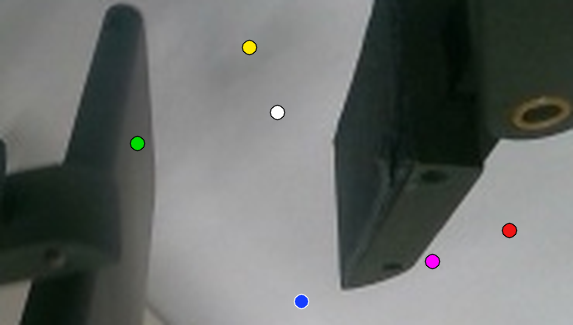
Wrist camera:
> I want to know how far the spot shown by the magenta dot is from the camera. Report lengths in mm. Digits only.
281
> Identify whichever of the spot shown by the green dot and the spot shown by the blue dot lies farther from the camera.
spot shown by the blue dot
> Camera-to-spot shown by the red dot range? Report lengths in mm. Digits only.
264
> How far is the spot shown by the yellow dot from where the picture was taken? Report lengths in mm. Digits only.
264
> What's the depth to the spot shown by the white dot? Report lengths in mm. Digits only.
273
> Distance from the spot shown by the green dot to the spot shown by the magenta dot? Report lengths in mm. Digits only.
147
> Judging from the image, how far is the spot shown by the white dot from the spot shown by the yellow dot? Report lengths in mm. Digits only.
28
